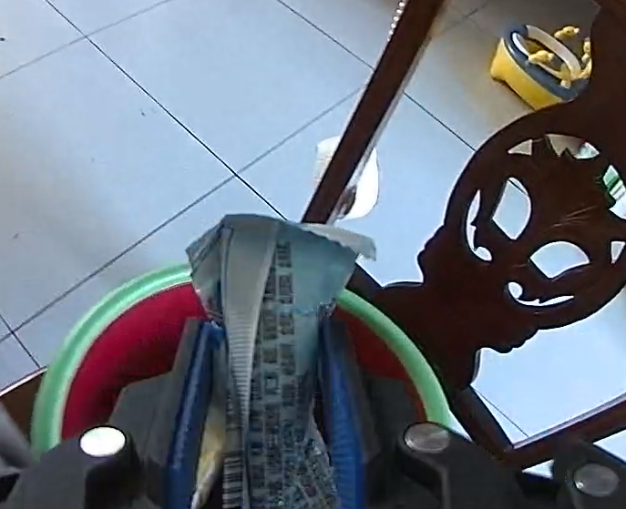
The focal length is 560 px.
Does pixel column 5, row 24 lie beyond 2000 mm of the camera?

No

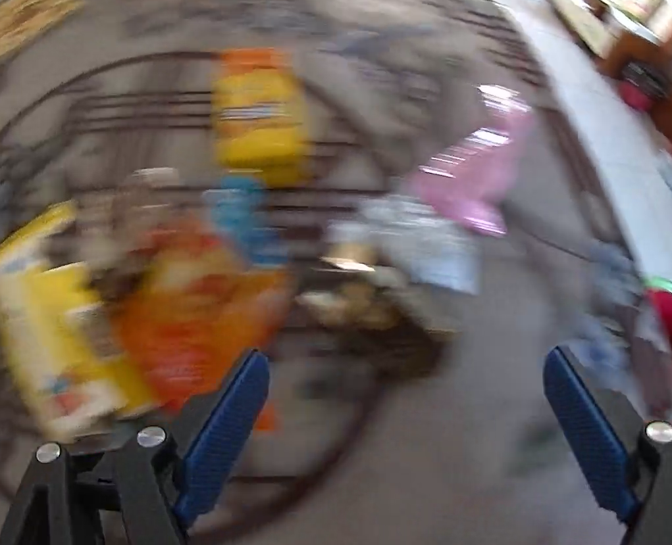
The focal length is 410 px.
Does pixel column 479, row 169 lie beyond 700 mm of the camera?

No

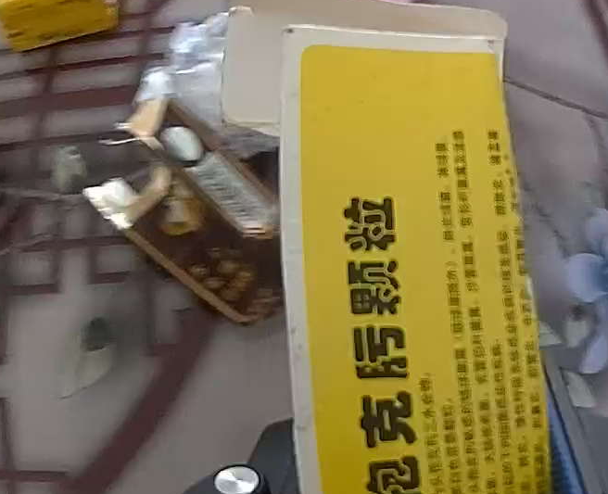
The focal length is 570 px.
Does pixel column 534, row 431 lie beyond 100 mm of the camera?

No

